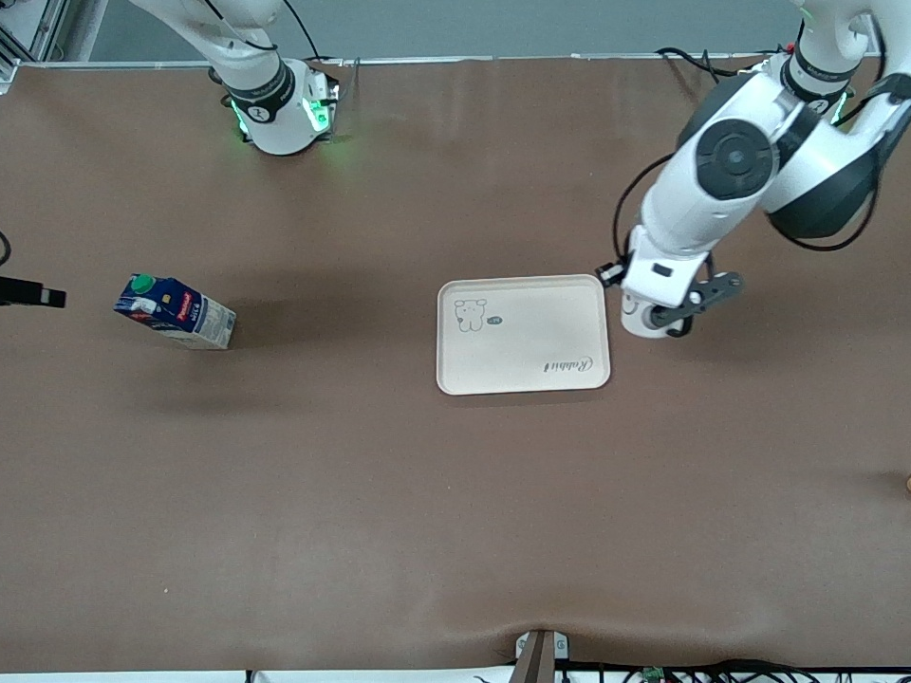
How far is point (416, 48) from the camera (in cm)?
239.0
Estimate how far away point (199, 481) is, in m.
1.055
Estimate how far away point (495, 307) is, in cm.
115.4
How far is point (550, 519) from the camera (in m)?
1.025
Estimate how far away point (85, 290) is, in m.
1.191
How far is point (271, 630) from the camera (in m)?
0.972
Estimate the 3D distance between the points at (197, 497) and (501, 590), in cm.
53.2
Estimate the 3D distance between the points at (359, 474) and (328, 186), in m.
0.586
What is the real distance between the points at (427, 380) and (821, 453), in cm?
68.4
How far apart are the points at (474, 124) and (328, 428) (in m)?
0.672
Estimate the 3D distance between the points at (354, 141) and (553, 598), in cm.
96.5
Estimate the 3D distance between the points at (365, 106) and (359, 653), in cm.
105.0
